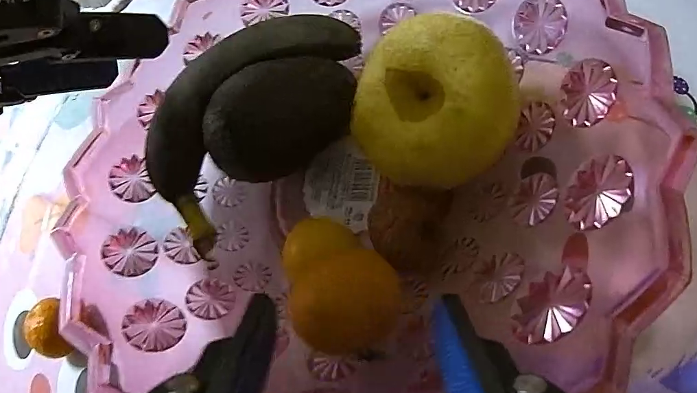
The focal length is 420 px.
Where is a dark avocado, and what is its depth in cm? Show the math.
Position in the image: (274, 114)
Endpoints: (273, 60), (288, 174)
Size in the image = √((288 − 273)² + (174 − 60)²) = 115 px
True size ≈ 5.4 cm
Depth = focal length × true size / size in the image = 420 × 5.4 / 115 = 19.7 cm
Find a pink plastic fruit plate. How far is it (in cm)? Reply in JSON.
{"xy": [567, 253], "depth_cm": 12.5}
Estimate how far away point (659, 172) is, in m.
0.102
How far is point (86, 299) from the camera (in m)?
0.150
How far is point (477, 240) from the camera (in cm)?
16.3
